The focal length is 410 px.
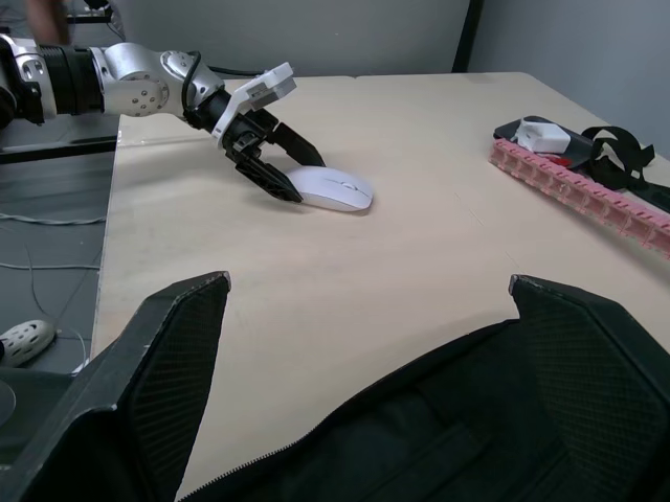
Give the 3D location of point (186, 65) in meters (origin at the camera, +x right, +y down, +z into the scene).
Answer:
(-0.153, -0.191, 0.425)

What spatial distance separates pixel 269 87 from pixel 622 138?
19.51 inches

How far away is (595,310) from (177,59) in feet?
1.505

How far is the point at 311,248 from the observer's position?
0.395 meters

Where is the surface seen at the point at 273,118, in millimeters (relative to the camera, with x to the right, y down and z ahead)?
(-65, -140, 444)

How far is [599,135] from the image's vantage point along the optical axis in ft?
2.040

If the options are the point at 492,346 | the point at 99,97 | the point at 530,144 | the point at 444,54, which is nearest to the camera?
the point at 492,346

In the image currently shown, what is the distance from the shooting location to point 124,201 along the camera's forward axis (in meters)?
0.415

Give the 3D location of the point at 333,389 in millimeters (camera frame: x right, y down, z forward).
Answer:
(0, 100, 292)

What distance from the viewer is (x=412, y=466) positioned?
8.64 inches

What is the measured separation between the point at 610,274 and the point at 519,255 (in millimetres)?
91

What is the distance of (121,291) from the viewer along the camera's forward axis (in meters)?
0.337

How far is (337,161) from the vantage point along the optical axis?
20.34 inches

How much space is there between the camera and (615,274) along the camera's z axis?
40.6cm

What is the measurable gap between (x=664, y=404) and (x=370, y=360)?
26.2 cm

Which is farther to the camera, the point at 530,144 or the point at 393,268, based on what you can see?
the point at 530,144

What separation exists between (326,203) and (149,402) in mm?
387

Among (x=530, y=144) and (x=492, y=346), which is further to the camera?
(x=530, y=144)

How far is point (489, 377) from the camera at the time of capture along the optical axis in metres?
0.268

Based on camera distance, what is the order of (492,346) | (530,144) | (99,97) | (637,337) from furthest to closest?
1. (530,144)
2. (99,97)
3. (492,346)
4. (637,337)

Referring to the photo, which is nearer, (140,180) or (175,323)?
(175,323)

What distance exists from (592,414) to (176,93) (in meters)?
0.455

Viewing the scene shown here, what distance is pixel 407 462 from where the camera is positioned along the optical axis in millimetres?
221
